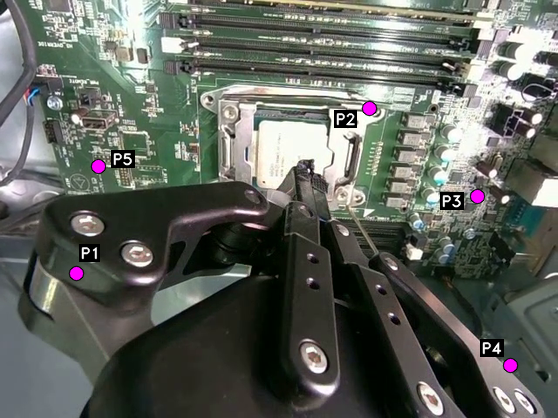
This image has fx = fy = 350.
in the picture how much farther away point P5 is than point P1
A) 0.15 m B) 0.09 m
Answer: A
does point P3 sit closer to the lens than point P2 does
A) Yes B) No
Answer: B
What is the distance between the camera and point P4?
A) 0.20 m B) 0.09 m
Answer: A
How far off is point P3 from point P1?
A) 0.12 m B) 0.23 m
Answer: B
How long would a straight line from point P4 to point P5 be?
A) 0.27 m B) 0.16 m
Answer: A
